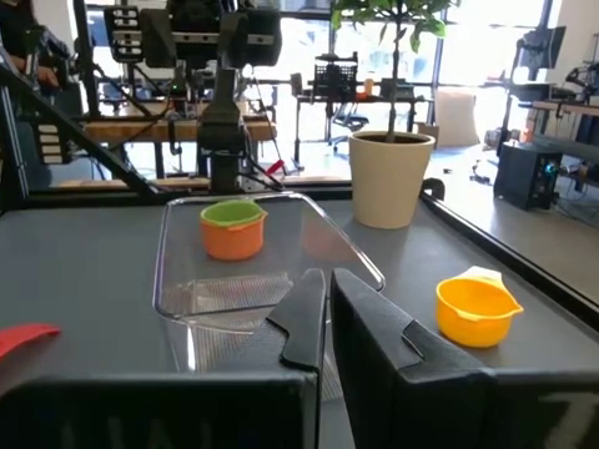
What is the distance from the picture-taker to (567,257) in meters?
2.597

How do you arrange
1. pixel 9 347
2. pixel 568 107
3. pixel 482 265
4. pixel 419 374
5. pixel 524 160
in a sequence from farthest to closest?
pixel 524 160
pixel 568 107
pixel 482 265
pixel 9 347
pixel 419 374

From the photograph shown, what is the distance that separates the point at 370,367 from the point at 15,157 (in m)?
0.774

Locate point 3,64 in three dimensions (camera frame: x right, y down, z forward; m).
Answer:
(-0.461, -0.250, 0.621)

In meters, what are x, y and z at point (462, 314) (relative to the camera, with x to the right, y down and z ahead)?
(0.143, 0.080, 0.357)

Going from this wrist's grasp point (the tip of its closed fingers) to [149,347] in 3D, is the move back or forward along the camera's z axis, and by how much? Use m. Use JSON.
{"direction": "forward", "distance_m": 0.250}

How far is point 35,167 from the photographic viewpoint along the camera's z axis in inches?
28.83

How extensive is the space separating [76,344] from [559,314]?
475 millimetres

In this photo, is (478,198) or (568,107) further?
(478,198)

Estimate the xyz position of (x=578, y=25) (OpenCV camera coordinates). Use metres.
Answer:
(2.705, -1.931, 3.912)

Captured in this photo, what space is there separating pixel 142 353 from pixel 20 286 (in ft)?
0.690

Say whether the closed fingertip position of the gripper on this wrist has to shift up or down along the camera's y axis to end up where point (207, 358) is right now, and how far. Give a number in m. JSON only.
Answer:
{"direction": "down", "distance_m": 0.095}

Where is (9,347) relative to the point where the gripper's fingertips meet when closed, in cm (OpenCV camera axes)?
(-24.3, 8.1, 21.3)

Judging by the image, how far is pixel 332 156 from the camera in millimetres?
3858

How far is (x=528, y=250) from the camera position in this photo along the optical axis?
2706 millimetres

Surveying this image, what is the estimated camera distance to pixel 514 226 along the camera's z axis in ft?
10.180

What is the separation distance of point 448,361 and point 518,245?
308.5cm

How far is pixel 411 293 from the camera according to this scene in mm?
456

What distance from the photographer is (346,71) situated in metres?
3.422

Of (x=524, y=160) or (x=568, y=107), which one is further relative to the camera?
(x=524, y=160)

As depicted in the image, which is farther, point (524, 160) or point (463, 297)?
point (524, 160)

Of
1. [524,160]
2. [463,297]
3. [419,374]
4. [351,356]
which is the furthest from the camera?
[524,160]

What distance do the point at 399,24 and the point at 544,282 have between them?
1.262 ft

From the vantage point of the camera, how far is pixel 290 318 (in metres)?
0.076

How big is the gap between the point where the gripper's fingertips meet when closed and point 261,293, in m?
0.345

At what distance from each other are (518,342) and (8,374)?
0.442m

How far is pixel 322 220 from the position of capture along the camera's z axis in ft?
1.295
